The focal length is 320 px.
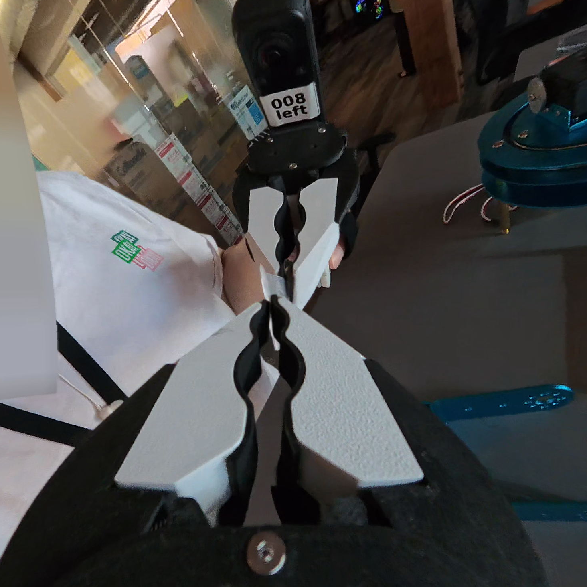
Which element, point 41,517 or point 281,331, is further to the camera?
point 281,331

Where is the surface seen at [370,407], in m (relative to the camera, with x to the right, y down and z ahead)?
(0.019, 0.029, 0.079)

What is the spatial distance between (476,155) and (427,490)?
1.335 feet

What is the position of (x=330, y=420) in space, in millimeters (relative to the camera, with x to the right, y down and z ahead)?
(9, 31, 75)

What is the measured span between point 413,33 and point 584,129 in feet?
11.400

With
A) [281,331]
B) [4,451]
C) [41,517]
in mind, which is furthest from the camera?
[4,451]

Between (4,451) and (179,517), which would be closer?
(179,517)

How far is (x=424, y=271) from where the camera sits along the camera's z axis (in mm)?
299

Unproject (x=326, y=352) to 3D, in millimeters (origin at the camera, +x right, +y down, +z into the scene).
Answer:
(10, 19, 99)

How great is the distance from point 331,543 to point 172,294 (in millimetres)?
320

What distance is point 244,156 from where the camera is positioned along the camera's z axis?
318.8 cm

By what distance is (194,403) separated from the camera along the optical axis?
3.04 inches

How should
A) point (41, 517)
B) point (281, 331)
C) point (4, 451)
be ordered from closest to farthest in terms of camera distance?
point (41, 517)
point (281, 331)
point (4, 451)

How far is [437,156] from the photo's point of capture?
419 mm

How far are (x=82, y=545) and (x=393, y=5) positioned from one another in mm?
5174

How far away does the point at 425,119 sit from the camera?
3.267 m

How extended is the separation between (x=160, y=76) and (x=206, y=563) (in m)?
3.161

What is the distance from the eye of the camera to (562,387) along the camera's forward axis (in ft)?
0.550

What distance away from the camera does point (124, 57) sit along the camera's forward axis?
7.844 feet

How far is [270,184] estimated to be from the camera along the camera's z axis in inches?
9.52

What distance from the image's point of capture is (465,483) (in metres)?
0.062

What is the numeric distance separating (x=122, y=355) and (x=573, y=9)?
8.758ft
